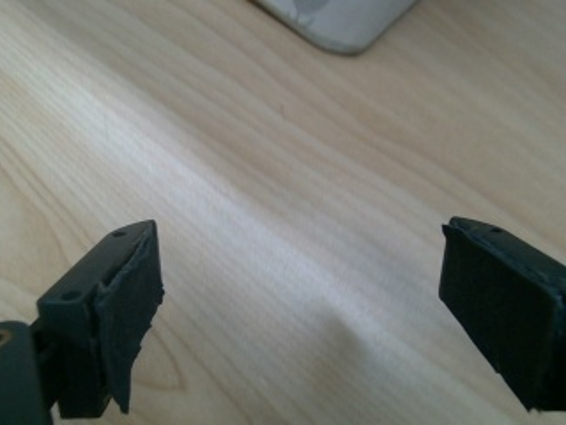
Euclidean the point at (377, 54)–the point at (209, 394) (cm) = 16.7
straight-line distance the point at (202, 340) to the point at (52, 137) (cm) = 8.8
the point at (377, 54) distance from viewpoint (cm) = 19.0
camera-nearest of the point at (142, 146) and the point at (202, 340) = point at (202, 340)
the point at (142, 146) ↔ the point at (296, 402) distance (cm) = 10.0
more remote of the point at (52, 137) and the point at (209, 394) = point at (52, 137)
camera depth of the point at (296, 402) (cm) = 11.3
